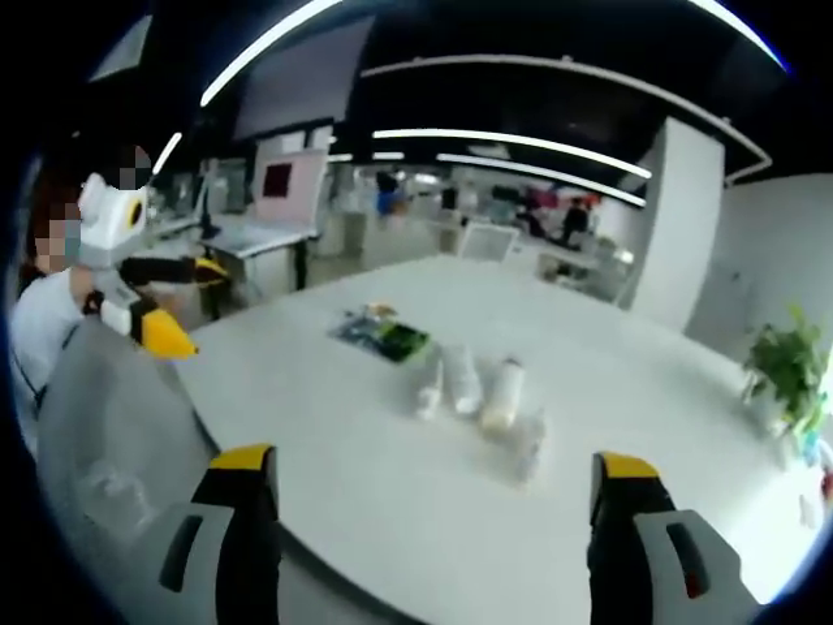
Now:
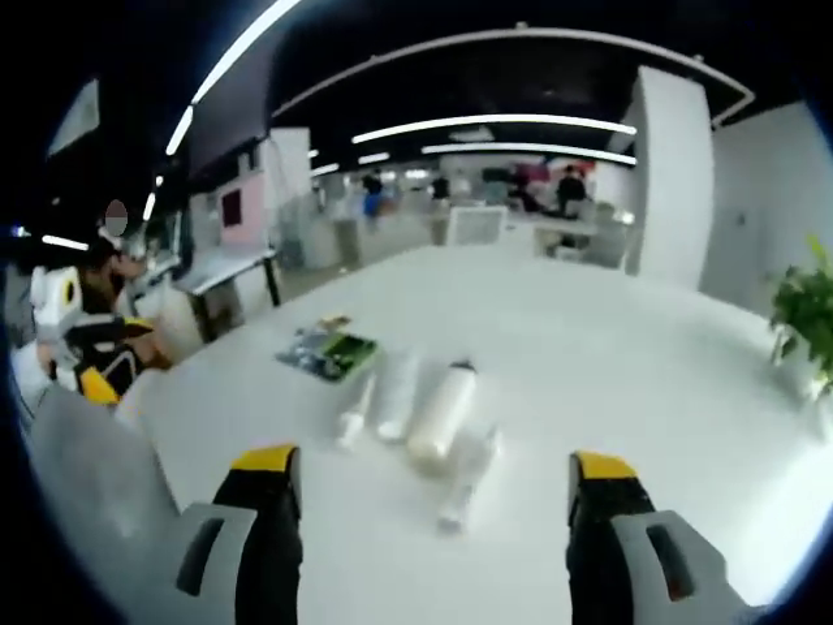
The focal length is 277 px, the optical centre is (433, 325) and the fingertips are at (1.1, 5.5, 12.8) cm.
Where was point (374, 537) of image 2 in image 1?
[462, 490]
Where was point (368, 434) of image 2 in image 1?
[444, 408]
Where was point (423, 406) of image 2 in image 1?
[491, 390]
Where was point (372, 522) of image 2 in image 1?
[459, 478]
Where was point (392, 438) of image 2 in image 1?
[464, 413]
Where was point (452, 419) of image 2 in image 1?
[514, 403]
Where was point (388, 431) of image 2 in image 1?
[465, 407]
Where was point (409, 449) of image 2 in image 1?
[482, 422]
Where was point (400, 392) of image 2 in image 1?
[468, 377]
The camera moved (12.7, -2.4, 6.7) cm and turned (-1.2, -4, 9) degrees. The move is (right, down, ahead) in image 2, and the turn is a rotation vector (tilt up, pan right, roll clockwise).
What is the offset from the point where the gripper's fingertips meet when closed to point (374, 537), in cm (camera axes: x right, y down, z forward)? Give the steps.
Match in image 1: (462, 490)
Lens distortion: too large to triangulate
Depth by eye ≈ 18.2 cm
Right of the camera ≈ -5.1 cm
Down from the camera ≈ 18.1 cm
From the fingertips = (right, down, depth) - fingertips = (-5.1, 18.1, 18.2) - (1.1, 5.5, 12.8) = (-6.2, 12.6, 5.4) cm
If I closed now, would that point be between the fingertips? no
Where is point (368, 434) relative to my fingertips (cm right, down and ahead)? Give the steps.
Match in image 1: (444, 408)
Lens distortion: small
With the camera's turn undone = (444, 408) rotated by (1.2, 4, -9) degrees = (476, 398)
Disparity in x = 476 - 368 = 108 px
Pixels from centre = 476 - 433 = 43 px
Depth = (focal length · move right - pixels from centre · move ahead) / disparity = (277 · 12.7 - 43 · 6.7) / 108 = (3517.9 - 288.1) / 108 = 3229.8 / 108 = 29.9 cm
Right of the camera ≈ -7.5 cm
Down from the camera ≈ 12.7 cm
From the fingertips = (right, down, depth) - fingertips = (-7.5, 12.7, 29.9) - (1.1, 5.5, 12.8) = (-8.6, 7.2, 17.1) cm
If I closed now, would that point be between the fingertips? no
